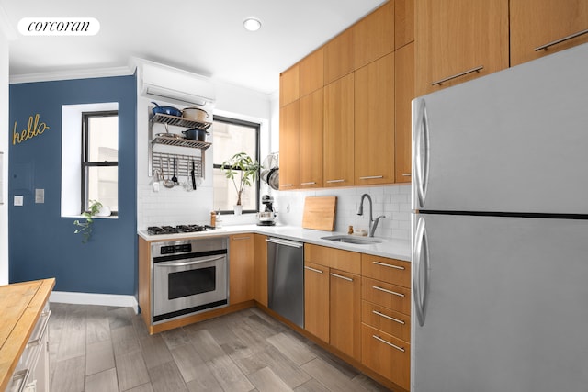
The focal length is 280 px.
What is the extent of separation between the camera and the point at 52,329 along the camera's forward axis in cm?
263

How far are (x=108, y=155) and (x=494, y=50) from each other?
396 cm

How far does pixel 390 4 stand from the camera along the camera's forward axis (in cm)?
205

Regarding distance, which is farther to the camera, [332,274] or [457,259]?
[332,274]

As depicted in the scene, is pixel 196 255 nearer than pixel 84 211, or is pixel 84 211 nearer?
pixel 196 255

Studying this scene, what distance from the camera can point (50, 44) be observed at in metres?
2.70

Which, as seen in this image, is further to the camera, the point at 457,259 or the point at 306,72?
the point at 306,72

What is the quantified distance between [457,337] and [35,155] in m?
4.38

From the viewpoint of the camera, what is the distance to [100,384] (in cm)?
186

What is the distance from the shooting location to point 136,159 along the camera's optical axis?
3064mm

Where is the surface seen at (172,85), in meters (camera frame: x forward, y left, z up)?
(3.06, 1.34, 1.22)

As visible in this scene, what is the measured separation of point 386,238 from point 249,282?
5.18 ft

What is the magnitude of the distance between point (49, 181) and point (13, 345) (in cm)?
321

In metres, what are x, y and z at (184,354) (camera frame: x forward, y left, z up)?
(2.21, 0.88, -1.27)

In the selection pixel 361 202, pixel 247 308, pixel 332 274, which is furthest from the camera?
pixel 247 308

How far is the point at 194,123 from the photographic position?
3232 millimetres

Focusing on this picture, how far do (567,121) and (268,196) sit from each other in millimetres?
3067

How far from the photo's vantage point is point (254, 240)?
3.15 metres

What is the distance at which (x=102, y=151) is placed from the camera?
11.5 ft

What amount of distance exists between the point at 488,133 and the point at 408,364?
4.48 feet

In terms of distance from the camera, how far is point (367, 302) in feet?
6.22

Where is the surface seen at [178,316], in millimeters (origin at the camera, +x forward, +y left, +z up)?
(2656, 1106, -1155)

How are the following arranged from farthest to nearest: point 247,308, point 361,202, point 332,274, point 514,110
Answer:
point 247,308, point 361,202, point 332,274, point 514,110
